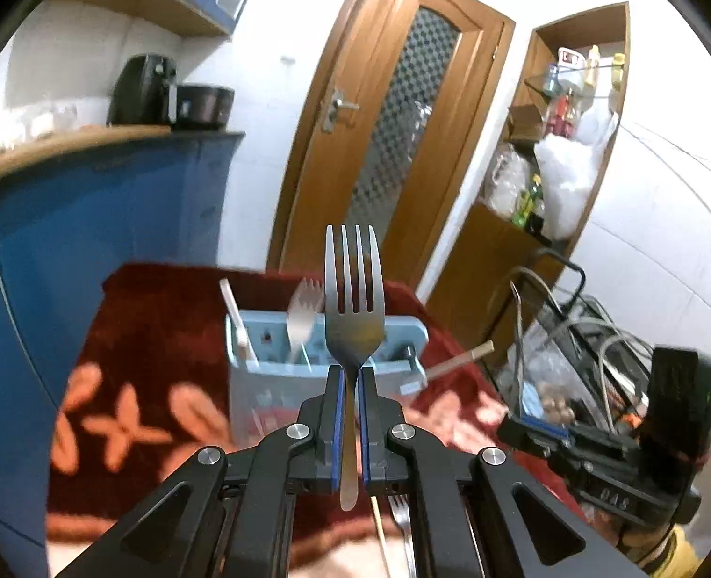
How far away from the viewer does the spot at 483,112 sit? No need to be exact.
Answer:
117 centimetres.
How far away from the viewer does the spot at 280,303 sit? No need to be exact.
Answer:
45 centimetres.
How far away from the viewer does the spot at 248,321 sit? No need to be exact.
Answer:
23 centimetres.
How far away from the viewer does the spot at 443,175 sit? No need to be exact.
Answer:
132 centimetres.
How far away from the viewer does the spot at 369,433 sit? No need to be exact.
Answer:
8 centimetres.
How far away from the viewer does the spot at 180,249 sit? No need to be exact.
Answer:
102 centimetres.
